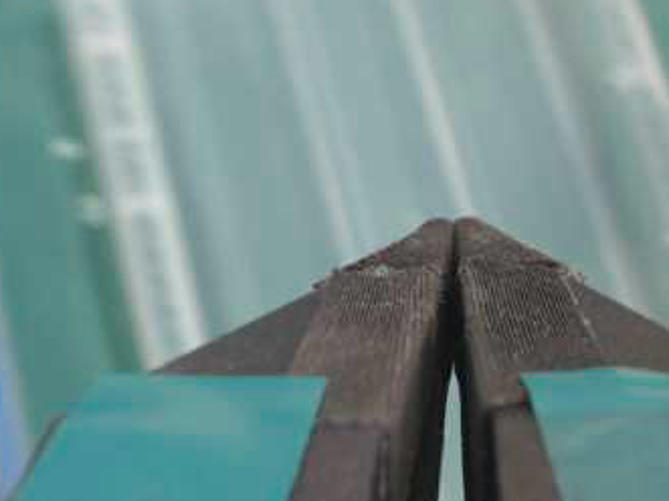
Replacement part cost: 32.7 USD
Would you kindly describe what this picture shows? Two dark gripper fingers with colored patches meet at their tips in front of a blurry, pale green, translucent-looking surface with lighter streaks.
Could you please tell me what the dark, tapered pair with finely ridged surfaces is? It is the pair of fingers of a gripper.
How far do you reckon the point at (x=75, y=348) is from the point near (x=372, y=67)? approximately 14.3 cm
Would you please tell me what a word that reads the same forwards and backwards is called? It is called a palindrome.
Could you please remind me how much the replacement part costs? 32.7 USD
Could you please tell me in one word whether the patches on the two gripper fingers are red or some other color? Teal
